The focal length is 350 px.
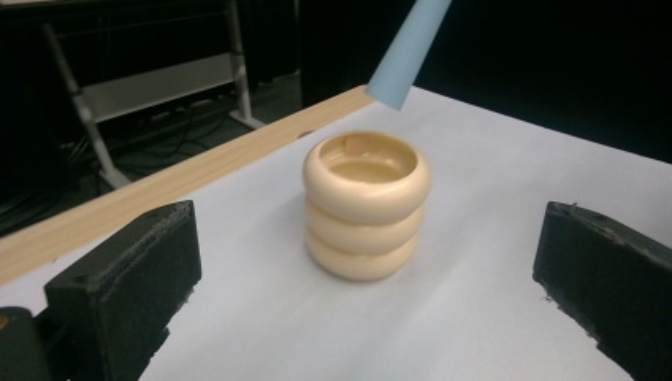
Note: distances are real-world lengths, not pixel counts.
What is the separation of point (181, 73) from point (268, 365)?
5.502 ft

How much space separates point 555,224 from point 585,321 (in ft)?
0.070

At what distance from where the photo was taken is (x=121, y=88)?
1.439 meters

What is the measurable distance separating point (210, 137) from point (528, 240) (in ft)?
5.730

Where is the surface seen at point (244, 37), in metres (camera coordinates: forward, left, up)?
(2.057, 0.547, 0.919)

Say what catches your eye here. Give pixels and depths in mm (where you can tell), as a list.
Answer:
- handle (408, 53)
- cup (365, 208): 245 mm

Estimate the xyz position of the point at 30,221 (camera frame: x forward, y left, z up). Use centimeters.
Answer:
(130.0, 116.1, -11.7)

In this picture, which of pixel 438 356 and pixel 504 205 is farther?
pixel 504 205

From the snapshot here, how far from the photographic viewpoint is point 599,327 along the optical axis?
7.1cm

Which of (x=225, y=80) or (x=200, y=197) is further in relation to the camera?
(x=225, y=80)

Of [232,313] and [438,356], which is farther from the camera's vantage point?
[232,313]

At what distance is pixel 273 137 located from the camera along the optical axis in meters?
0.534

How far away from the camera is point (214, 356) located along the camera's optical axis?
0.243 m

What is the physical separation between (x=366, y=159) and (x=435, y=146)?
0.202 m

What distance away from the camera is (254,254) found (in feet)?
1.040

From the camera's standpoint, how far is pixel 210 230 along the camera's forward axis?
0.339 meters

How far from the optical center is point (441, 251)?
329 mm

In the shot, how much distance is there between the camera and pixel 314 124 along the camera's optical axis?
22.41 inches
